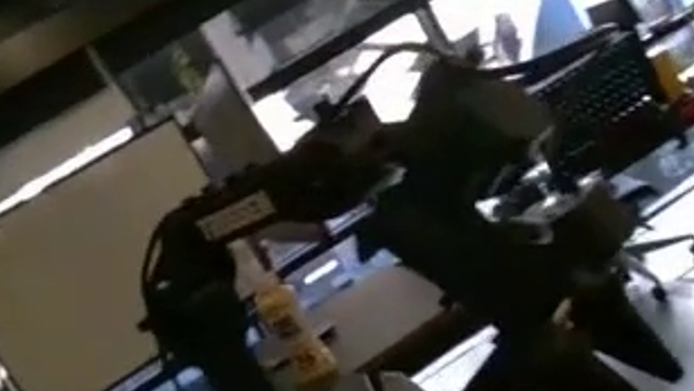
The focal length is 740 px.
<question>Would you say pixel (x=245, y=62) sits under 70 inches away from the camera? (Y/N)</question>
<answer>N</answer>
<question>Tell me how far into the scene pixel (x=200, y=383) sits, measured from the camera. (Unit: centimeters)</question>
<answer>Around 70.5 centimeters.</answer>
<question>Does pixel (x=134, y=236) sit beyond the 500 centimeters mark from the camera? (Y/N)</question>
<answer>N</answer>
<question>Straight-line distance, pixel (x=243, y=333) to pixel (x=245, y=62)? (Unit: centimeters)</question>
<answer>Close to 327.0 centimeters.</answer>
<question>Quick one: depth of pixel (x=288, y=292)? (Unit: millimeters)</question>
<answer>The camera is 1158 millimeters from pixel (x=288, y=292).</answer>
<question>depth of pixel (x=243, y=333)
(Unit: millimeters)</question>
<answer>669 millimeters or so.</answer>
